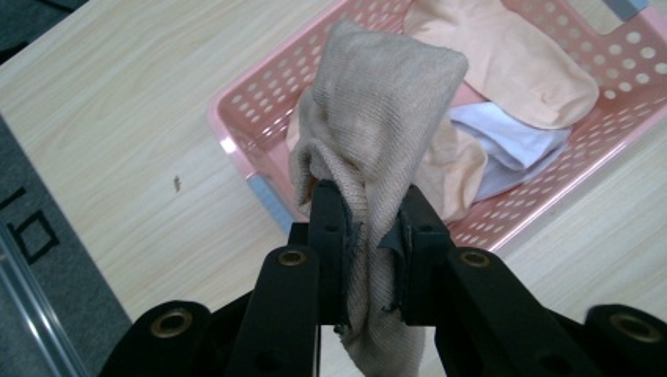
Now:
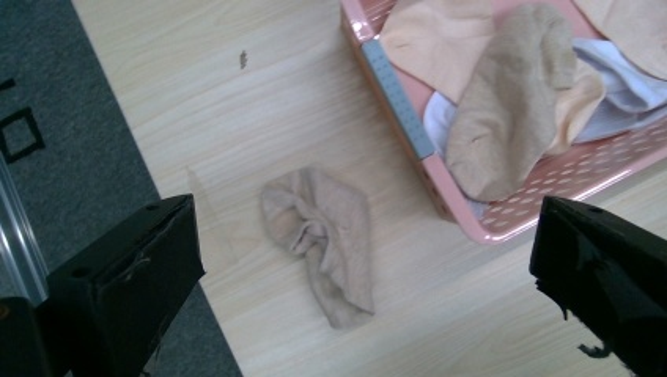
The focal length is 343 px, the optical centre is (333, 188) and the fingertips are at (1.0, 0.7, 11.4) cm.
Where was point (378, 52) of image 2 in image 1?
[262, 185]
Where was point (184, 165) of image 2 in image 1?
[143, 285]
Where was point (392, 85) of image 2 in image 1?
[277, 212]
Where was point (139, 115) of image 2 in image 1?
[100, 248]
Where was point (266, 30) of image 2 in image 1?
[193, 154]
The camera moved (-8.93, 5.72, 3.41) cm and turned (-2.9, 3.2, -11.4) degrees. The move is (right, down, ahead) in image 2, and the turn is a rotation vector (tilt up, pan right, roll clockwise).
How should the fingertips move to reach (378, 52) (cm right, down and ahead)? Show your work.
Same point in image 1: (262, 185)
Lens distortion: small
With the camera's turn undone = (262, 185) rotated by (2.9, -3.2, 11.4) degrees = (245, 151)
Disparity in x = 245 - 378 = -133 px
Pixels from centre = 245 - 333 = -88 px
Depth = (focal length × move right - pixels from centre × move ahead) / disparity = (343 × (-8.93) - (-88) × 3.41) / (-133) = (-3062.99 - (-300.08)) / (-133) = -2762.91 / (-133) = 20.8 cm
Right of the camera = (x - centre x) × depth / focal length = (378 - 333) × 20.8 / 343 = 2.7 cm
Down from the camera = (y - centre y) × depth / focal length = (52 - 188) × 20.8 / 343 = -8.2 cm
From the fingertips = (right, down, depth) - fingertips = (2.7, -8.2, 20.8) - (1.0, 0.7, 11.4) = (1.7, -8.9, 9.4) cm
Would the fingertips close on that exact spot? no
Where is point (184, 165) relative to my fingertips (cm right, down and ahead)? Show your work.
Same point in image 1: (143, 285)
Lens distortion: small
With the camera's turn undone = (143, 285) rotated by (2.9, -3.2, 11.4) degrees = (105, 228)
Disparity in x = 105 - 184 = -79 px
Pixels from centre = 105 - 333 = -228 px
Depth = (focal length × move right - pixels from centre × move ahead) / disparity = (343 × (-8.93) - (-228) × 3.41) / (-79) = (-3062.99 - (-777.48)) / (-79) = -2285.51 / (-79) = 28.9 cm
Right of the camera = (x - centre x) × depth / focal length = (184 - 333) × 28.9 / 343 = -12.6 cm
Down from the camera = (y - centre y) × depth / focal length = (165 - 188) × 28.9 / 343 = -1.9 cm
From the fingertips = (right, down, depth) - fingertips = (-12.6, -1.9, 28.9) - (1.0, 0.7, 11.4) = (-13.6, -2.6, 17.5) cm
Would the fingertips close on that exact spot? no
